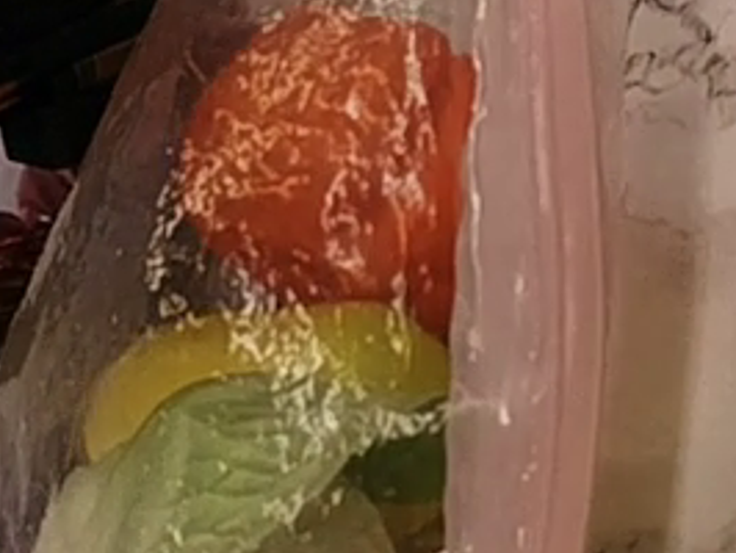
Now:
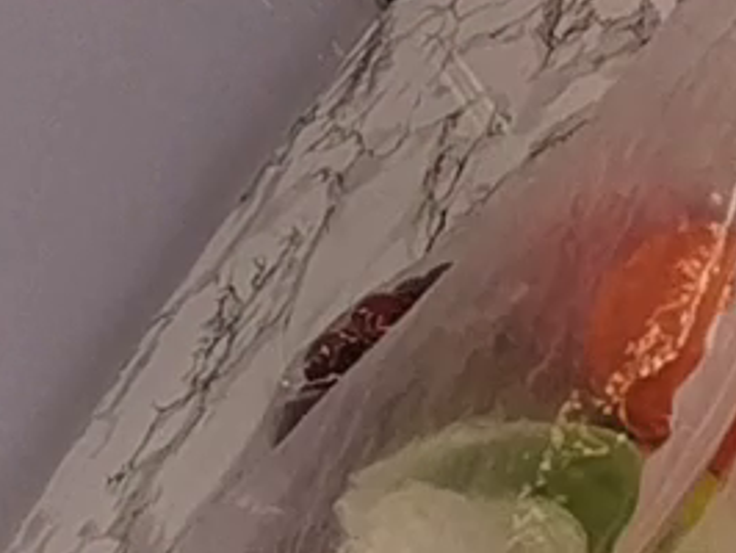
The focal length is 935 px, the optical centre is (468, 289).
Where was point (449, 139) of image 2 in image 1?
hidden
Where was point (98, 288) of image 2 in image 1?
out of view
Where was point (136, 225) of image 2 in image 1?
out of view
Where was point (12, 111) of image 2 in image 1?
out of view
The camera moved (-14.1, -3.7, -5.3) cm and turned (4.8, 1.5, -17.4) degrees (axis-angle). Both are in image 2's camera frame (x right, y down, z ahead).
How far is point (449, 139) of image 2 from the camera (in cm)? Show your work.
Match in image 1: hidden, so can't triangulate
Depth ≈ 55.6 cm
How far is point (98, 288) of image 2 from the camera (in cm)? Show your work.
Match in image 1: out of view, so can't triangulate
Depth ≈ 60.9 cm
